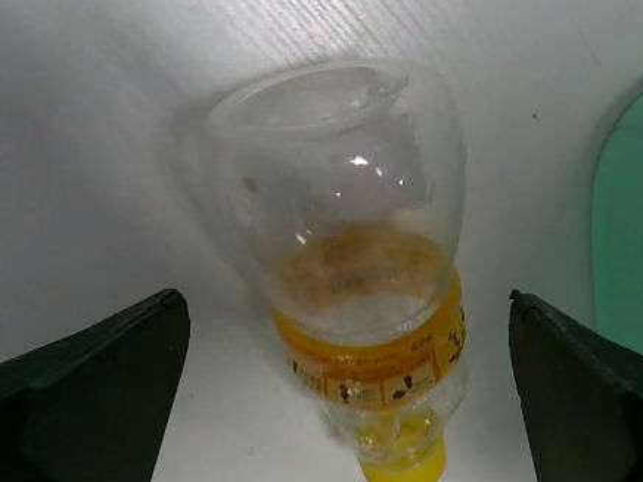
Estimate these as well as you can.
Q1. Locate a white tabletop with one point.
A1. (83, 72)

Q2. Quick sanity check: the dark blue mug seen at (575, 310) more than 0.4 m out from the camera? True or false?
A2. no dark blue mug in view

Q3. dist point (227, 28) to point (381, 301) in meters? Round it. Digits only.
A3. 0.09

